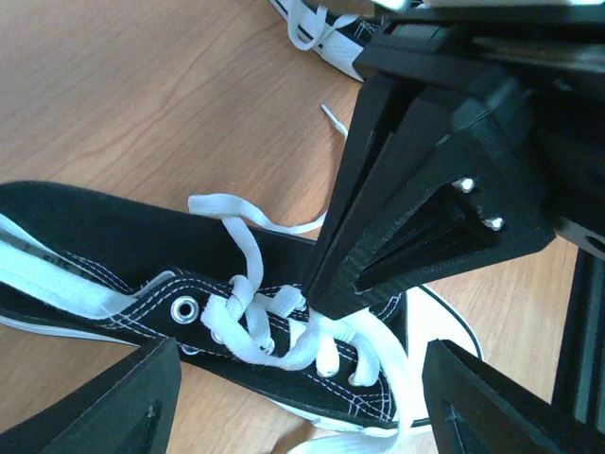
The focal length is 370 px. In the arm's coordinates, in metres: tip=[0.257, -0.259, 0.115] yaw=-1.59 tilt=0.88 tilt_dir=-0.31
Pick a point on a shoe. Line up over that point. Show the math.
Shoe: pixel (101, 267)
Going straight down, the gripper lands at: (250, 370)
Error right in the picture ≈ -0.064 m
Error up in the picture ≈ 0.039 m
Picture right, in the arm's axes = (cos(yaw), sin(yaw)) = (cos(-1.59), sin(-1.59)) = (-0.019, -1.000)
Picture up, in the arm's axes = (-sin(yaw), cos(yaw)) = (1.000, -0.019)
Move = error right × picture right + error up × picture up = -0.064 × (-0.019, -1.000) + 0.039 × (1.000, -0.019) = (0.040, 0.063) m
New position = tip + move = (0.257, -0.259) + (0.040, 0.063) = (0.297, -0.196) m
Distance to move = √(0.040² + 0.063²) = 0.075 m
Already lined up (within 0.02 m)? 0.075 ≥ 0.02, so no
